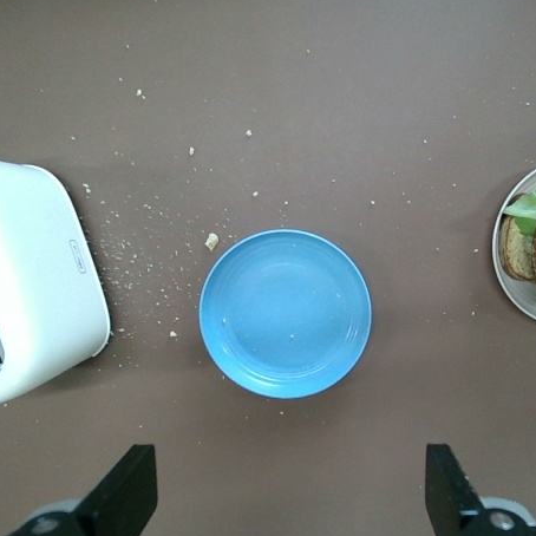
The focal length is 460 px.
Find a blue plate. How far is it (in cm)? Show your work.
Position in the image: (285, 302)
Edge pixels: (200, 314), (371, 314)
Apparent size = 371 - 200 = 171 px
True size ≈ 19.7 cm
Depth = focal length · true size / apparent size = 460 · 19.7 / 171 = 53.0 cm
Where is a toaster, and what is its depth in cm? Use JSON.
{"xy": [25, 316], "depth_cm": 38.9}
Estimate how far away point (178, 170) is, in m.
0.524
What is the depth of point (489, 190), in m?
0.538
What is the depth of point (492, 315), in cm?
55.7
